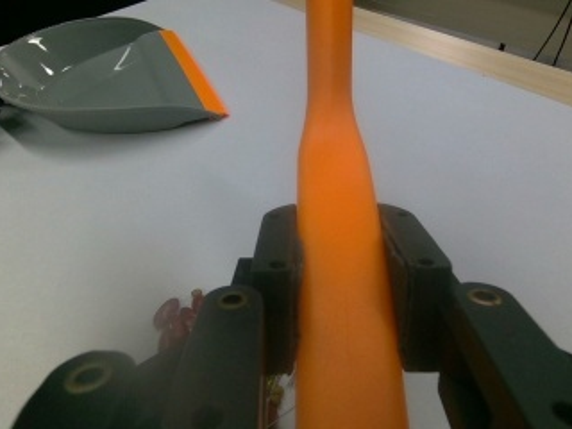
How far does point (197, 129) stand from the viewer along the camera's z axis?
11.42 inches

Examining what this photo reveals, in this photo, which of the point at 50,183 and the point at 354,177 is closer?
the point at 354,177

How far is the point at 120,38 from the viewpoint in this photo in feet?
1.277

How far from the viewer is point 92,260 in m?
0.212

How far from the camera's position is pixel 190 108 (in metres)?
0.288

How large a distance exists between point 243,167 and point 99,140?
11.6cm

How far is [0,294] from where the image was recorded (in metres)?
0.201

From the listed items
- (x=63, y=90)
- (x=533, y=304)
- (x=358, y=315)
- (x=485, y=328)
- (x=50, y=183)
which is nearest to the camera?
(x=485, y=328)

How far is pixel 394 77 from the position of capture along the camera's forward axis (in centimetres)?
32.6

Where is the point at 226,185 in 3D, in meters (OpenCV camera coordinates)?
(-0.037, -0.019, 0.246)

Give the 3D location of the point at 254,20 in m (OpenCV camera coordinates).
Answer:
(-0.034, -0.213, 0.425)

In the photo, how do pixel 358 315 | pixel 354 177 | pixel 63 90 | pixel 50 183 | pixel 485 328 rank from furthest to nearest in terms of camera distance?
pixel 63 90
pixel 50 183
pixel 354 177
pixel 358 315
pixel 485 328

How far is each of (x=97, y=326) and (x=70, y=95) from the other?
0.758 feet

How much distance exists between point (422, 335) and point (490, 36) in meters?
1.446

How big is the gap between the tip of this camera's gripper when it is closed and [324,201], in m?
0.017

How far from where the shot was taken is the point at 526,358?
0.053 meters

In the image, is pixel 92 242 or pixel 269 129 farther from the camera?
pixel 269 129

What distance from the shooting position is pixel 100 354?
6.2cm

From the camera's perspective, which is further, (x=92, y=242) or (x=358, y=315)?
(x=92, y=242)

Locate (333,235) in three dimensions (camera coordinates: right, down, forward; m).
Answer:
(0.011, 0.005, 0.093)

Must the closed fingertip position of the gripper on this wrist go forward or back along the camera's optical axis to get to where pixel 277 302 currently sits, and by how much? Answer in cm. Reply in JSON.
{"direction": "back", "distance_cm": 3.5}

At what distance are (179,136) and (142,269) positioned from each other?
116 millimetres

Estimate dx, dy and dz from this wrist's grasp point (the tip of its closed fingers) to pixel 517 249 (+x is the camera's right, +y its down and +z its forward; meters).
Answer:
(0.109, 0.012, 0.087)

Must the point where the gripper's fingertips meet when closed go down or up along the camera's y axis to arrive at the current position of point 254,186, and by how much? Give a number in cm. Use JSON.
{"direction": "up", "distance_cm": 2.4}

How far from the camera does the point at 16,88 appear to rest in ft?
1.038

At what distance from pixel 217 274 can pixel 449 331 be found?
146 mm
